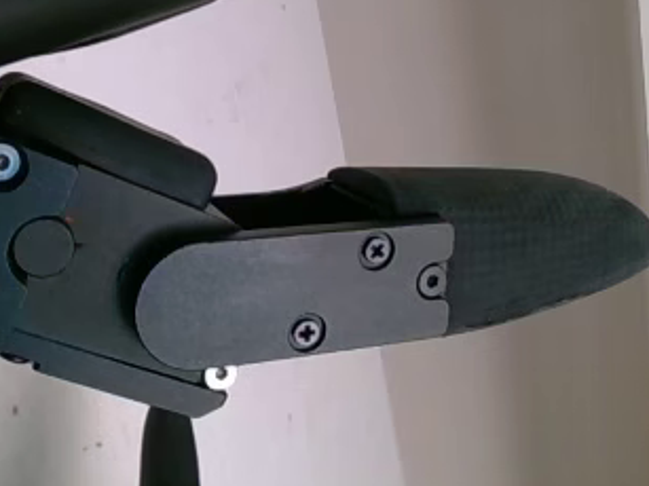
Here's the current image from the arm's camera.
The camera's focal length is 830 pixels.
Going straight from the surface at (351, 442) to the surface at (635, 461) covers 0.25 m.
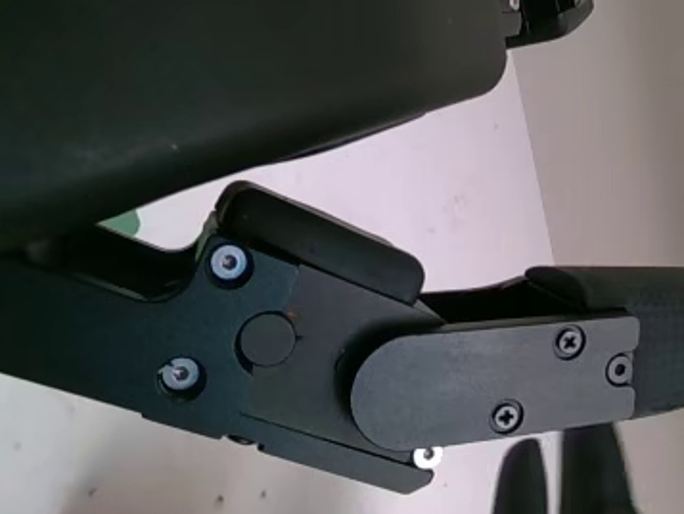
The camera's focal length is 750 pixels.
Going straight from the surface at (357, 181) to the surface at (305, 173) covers 0.05 m.
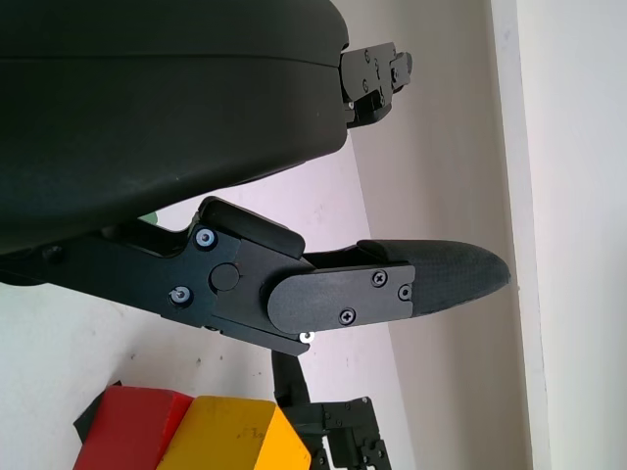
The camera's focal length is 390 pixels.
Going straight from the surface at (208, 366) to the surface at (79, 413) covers 0.09 m.
